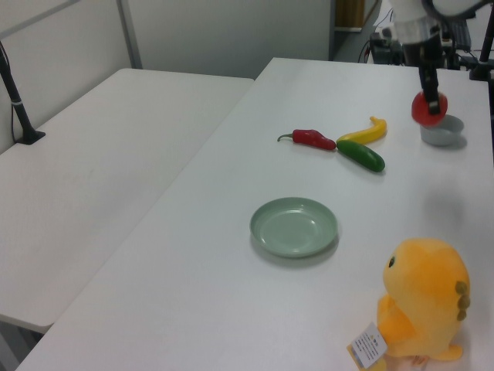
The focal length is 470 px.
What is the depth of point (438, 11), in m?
0.824
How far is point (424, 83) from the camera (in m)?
0.978
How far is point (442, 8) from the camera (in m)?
0.816
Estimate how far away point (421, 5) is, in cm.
91.6
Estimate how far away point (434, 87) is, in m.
0.978
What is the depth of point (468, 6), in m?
0.806
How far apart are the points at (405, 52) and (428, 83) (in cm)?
8.5
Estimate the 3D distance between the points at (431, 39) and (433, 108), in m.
0.146
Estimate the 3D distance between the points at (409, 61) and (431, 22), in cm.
9.3
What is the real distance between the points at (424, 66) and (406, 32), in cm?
8.3
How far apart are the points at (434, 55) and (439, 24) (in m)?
0.061
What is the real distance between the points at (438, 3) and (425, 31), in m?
0.128
